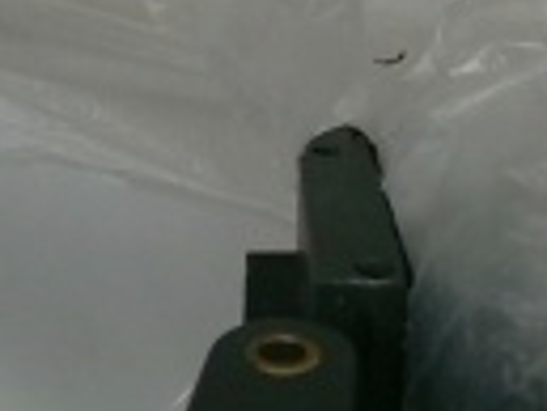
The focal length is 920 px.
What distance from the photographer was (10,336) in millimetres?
247

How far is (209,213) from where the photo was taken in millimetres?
261

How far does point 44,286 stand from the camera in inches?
9.93

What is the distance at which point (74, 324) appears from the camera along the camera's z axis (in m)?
0.249
